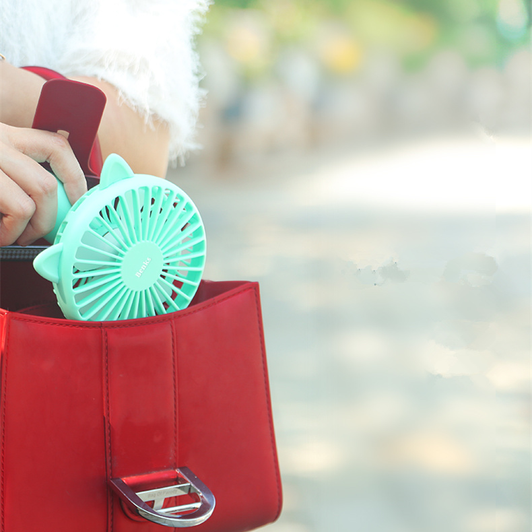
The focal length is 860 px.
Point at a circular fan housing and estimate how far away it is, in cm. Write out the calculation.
Position in the image: (126, 248)
Edge pixels: (56, 295), (192, 203)
Size in the image = sqrt((192 - 56)**2 + (295 - 203)**2) = 164 px
Actual size ~ 9.9 cm
Distance from the camera = focal length * actual size / size in the image = 860 * 9.9 / 164 = 51.9 cm
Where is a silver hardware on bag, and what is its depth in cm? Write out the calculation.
Position in the image: (166, 493)
Edge pixels: (115, 491), (213, 504)
Size in the image = sqrt((213 - 115)**2 + (504 - 491)**2) = 99 px
Actual size ~ 5.9 cm
Distance from the camera = focal length * actual size / size in the image = 860 * 5.9 / 99 = 51.3 cm
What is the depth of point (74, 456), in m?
0.50
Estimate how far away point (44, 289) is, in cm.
59.2
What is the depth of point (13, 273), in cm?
58.7
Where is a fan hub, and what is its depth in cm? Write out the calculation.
Position in the image: (141, 265)
Edge pixels: (132, 289), (151, 242)
Size in the image = sqrt((151 - 132)**2 + (289 - 242)**2) = 51 px
Actual size ~ 3.1 cm
Distance from the camera = focal length * actual size / size in the image = 860 * 3.1 / 51 = 52.3 cm
